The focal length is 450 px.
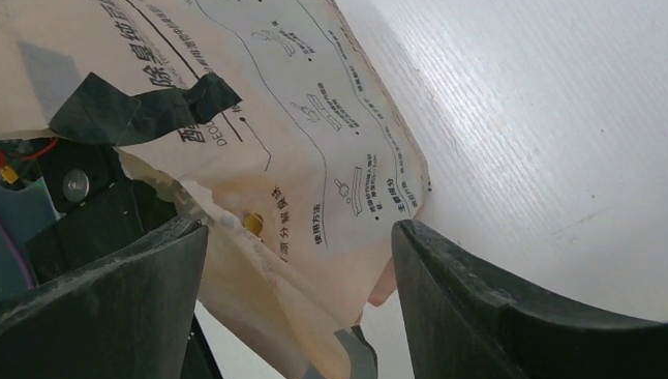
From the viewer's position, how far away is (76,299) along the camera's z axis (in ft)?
0.239

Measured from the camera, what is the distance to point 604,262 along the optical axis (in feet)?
0.949

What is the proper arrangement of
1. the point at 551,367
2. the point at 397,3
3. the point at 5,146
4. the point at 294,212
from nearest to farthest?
1. the point at 551,367
2. the point at 294,212
3. the point at 397,3
4. the point at 5,146

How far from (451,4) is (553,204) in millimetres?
153

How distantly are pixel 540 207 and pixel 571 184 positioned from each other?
2.4 centimetres

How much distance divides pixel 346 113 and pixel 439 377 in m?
0.142

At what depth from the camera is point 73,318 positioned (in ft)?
0.212

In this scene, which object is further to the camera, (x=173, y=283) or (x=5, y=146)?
(x=5, y=146)

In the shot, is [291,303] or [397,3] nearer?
[291,303]

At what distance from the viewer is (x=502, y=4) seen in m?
0.306

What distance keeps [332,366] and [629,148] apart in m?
0.245

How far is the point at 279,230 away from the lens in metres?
0.172

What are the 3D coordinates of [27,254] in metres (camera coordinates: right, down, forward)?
(-0.295, 0.062, 0.411)

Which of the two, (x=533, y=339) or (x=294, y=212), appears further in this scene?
(x=294, y=212)

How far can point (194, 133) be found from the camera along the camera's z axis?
0.152 m

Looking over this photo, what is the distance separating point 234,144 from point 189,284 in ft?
0.179

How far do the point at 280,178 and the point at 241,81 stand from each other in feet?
0.154

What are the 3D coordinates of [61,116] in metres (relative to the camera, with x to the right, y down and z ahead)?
(-0.075, -0.020, 0.117)

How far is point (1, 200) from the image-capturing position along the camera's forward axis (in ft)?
1.386

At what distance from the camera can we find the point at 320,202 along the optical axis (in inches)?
7.45

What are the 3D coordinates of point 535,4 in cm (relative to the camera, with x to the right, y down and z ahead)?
(13.5, -12.4, 30.1)

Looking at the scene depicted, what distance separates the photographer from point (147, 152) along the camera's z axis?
13.3 cm

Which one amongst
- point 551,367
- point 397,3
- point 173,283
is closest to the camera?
point 551,367
